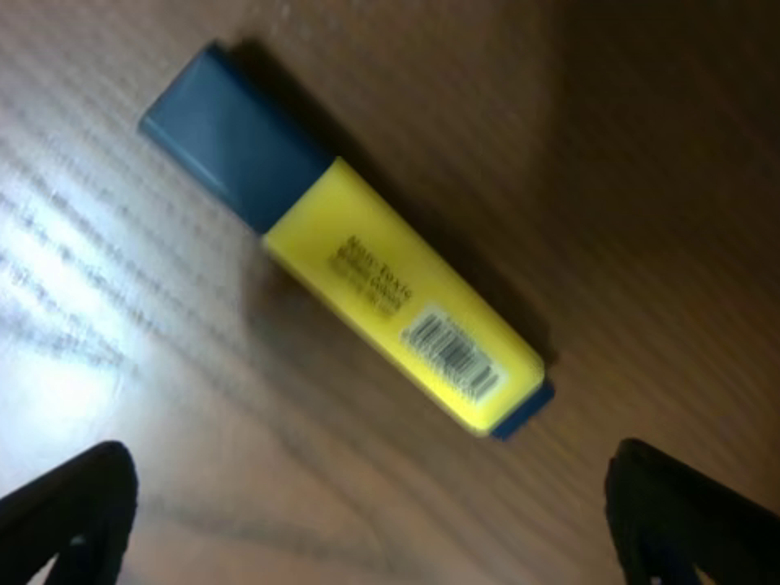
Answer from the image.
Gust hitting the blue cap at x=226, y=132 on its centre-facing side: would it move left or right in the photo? left
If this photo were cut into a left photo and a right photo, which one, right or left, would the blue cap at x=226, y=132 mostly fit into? left
